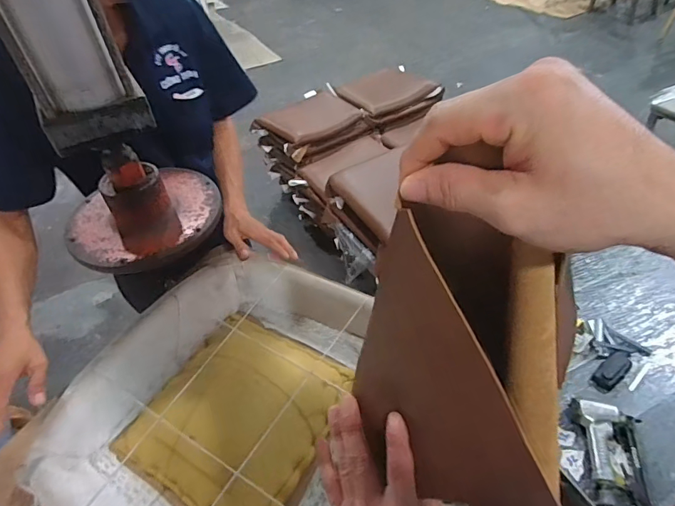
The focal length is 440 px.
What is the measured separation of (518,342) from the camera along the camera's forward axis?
11.34 inches

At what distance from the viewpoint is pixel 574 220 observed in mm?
203

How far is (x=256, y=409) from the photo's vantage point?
28.72 inches

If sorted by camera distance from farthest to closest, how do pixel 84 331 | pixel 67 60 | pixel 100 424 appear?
1. pixel 84 331
2. pixel 100 424
3. pixel 67 60

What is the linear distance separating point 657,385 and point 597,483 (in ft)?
1.014

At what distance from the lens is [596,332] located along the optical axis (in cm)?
112.8

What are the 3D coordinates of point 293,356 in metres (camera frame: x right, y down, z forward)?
(-0.082, 0.191, 0.813)

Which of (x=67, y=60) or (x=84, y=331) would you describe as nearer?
(x=67, y=60)

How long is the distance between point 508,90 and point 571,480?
0.993 metres

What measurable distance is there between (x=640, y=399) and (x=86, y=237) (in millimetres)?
1155

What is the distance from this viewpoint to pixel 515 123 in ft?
0.656

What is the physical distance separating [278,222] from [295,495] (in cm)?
210.6

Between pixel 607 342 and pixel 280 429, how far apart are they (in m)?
0.875

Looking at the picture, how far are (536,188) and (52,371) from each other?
2.465 m

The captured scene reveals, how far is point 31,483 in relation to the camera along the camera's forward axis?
25.03 inches

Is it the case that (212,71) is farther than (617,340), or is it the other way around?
(617,340)

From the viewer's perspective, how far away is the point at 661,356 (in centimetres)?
107.5

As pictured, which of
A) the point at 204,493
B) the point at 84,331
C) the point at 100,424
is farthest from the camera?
the point at 84,331

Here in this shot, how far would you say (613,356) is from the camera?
1.076 m

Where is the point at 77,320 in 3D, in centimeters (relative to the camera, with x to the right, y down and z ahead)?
(-130.8, 33.9, 221.7)

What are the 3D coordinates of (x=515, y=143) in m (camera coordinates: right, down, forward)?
(0.082, -0.051, 0.204)

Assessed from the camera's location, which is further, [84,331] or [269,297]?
[84,331]

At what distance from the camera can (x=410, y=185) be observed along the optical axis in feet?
0.819
